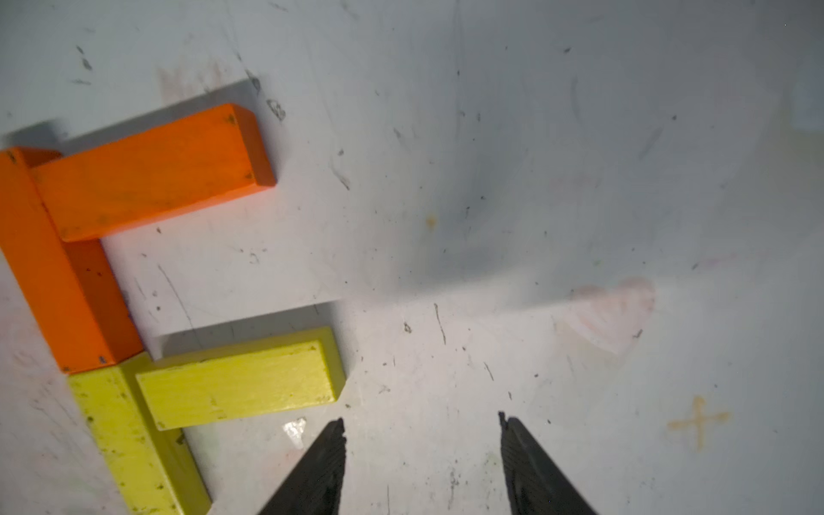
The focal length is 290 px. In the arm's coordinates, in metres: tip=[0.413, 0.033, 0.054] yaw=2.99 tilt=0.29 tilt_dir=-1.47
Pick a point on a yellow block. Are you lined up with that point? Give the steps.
Yellow block: pixel (273, 374)
Spot straight below the gripper: (424, 365)
Error right in the image ≈ -0.066 m
Error up in the image ≈ 0.000 m
Image right, in the arm's axes = (cos(yaw), sin(yaw)) = (cos(2.99), sin(2.99)) = (-0.989, 0.151)
Image up, in the arm's axes = (-sin(yaw), cos(yaw)) = (-0.151, -0.989)
Move = error right × image right + error up × image up = -0.066 × (-0.989, 0.151) + 0.000 × (-0.151, -0.989) = (0.065, -0.010) m
Target = tip + move = (0.413, 0.033) + (0.065, -0.010) = (0.478, 0.023) m
Length of the move = √(0.065² + (-0.010)²) = 0.066 m
Lined up (within 0.02 m)? 0.066 ≥ 0.02, so no
